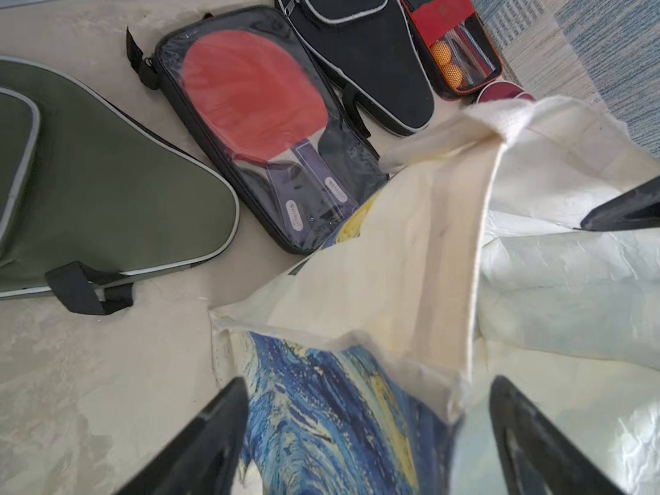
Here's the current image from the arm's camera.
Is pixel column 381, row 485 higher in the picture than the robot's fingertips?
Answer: No
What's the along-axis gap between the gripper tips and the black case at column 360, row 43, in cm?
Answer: 42.2
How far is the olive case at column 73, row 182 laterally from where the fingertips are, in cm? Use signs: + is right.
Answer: -26.4
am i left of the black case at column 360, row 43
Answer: No
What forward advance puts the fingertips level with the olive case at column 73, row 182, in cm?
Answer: 18.9
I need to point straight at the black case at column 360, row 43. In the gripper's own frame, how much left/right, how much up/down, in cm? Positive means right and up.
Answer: [-1.4, 10.4]
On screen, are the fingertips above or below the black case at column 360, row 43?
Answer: Below
